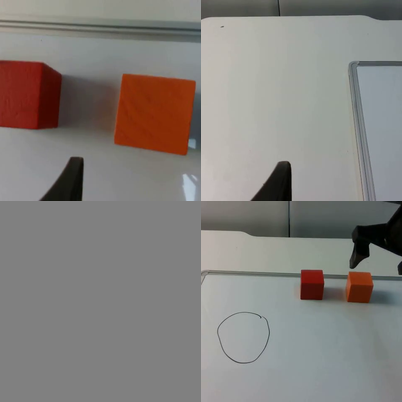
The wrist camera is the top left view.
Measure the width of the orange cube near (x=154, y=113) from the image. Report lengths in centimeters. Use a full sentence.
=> The orange cube near (x=154, y=113) measures 5 centimeters across.
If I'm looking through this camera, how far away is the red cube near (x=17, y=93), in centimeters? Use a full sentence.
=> From the viewpoint of this photo, the red cube near (x=17, y=93) is 19 centimeters away.
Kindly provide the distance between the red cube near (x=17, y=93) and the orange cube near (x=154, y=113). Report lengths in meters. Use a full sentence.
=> Taking depth into account, the red cube near (x=17, y=93) and the orange cube near (x=154, y=113) are 0.10 meters apart.
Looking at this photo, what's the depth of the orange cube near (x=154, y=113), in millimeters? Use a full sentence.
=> In this image, the depth of the orange cube near (x=154, y=113) is roughly 173 millimeters.
